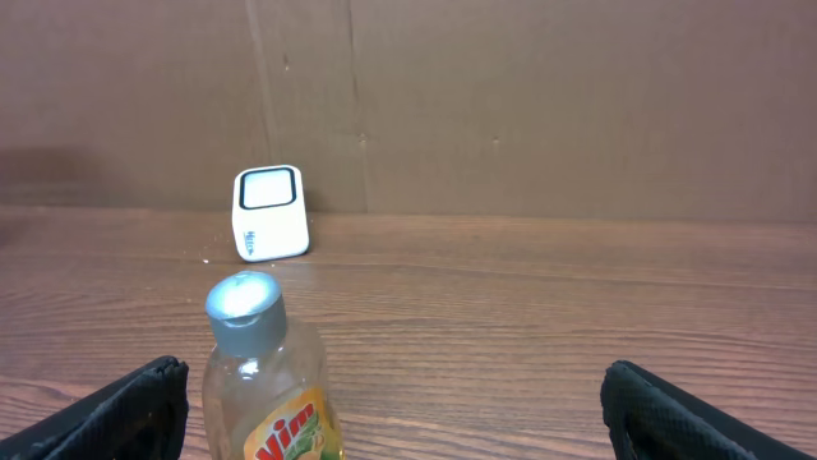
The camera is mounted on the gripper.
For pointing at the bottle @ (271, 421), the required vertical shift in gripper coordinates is down.
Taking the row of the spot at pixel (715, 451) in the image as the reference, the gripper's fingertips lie above it.
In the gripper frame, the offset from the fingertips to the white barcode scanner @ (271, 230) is 16.8 cm left, 14.3 cm down and 39.1 cm forward.
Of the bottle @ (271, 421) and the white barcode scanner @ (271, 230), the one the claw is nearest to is the bottle.
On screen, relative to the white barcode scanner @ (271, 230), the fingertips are lower.
